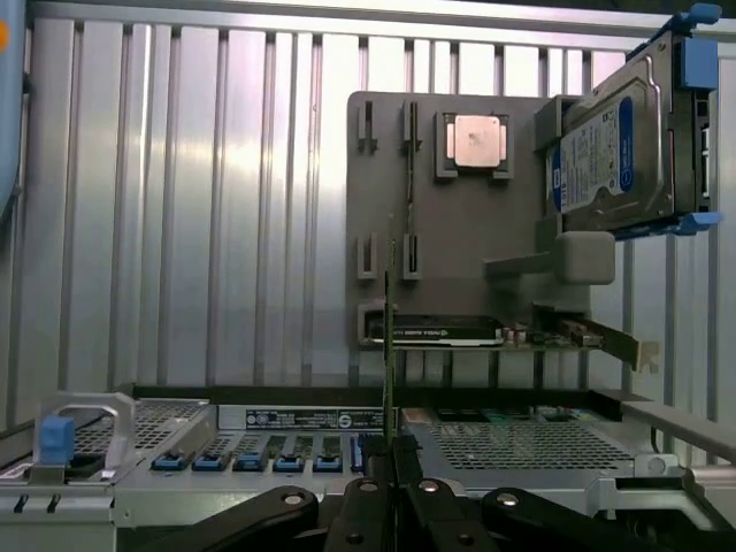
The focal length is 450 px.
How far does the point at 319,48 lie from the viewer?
1.281ft

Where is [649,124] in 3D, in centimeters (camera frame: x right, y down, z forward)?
(16.0, -8.9, 25.4)

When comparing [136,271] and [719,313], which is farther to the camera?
[719,313]

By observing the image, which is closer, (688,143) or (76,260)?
(688,143)

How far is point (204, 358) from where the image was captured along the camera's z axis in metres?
0.374

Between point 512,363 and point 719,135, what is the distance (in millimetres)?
283

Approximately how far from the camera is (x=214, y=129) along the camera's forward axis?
1.244ft

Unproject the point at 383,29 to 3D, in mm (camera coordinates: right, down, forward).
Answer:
(14, -219, 391)

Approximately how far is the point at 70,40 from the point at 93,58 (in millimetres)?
23

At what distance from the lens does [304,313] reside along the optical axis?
1.243ft

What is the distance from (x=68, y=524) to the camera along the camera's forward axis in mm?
206

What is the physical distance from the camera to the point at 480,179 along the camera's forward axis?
383 mm

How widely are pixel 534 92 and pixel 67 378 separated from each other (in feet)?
1.521

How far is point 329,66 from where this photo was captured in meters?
0.387

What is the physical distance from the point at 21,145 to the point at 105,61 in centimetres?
9.8

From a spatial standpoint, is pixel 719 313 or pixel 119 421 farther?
pixel 719 313

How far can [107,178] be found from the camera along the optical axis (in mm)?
373

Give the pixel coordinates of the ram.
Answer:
[388,332]
